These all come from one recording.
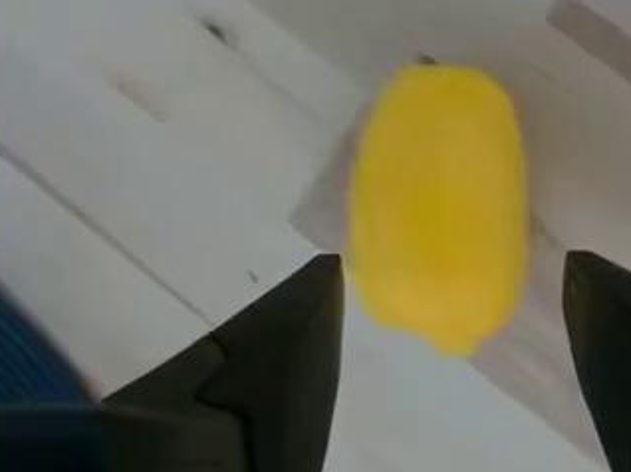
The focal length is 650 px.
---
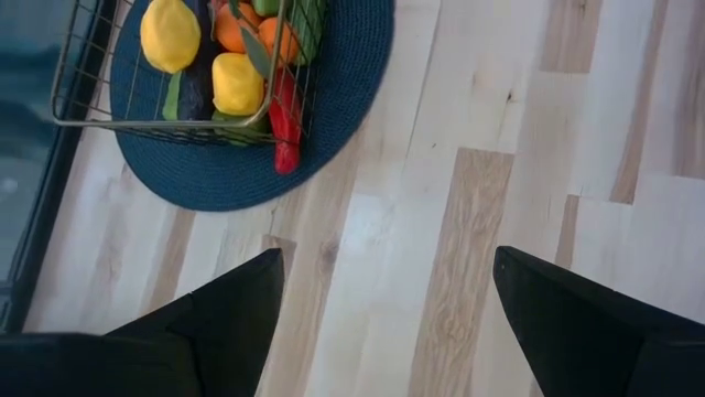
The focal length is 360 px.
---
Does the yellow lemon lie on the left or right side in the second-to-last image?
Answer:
Right
